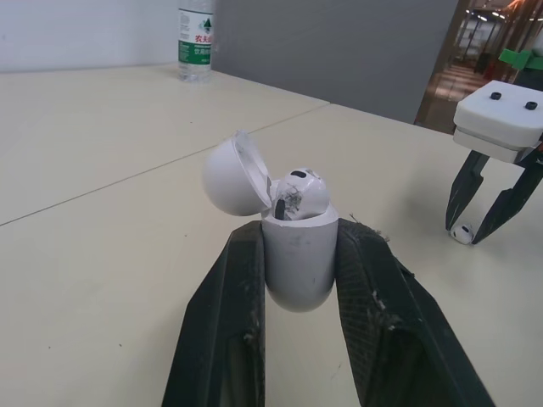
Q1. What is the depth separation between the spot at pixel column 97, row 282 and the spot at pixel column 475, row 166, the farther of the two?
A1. 6.0 cm

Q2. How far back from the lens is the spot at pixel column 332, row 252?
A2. 8.4 cm

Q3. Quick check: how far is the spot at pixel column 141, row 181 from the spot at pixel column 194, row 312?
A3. 26.0 cm

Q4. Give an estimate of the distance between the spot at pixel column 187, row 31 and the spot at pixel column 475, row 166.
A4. 55.7 cm

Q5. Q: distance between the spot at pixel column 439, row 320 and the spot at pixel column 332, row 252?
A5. 2.9 cm

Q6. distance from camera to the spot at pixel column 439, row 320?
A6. 6.2 cm

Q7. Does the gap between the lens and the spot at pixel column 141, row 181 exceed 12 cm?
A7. yep

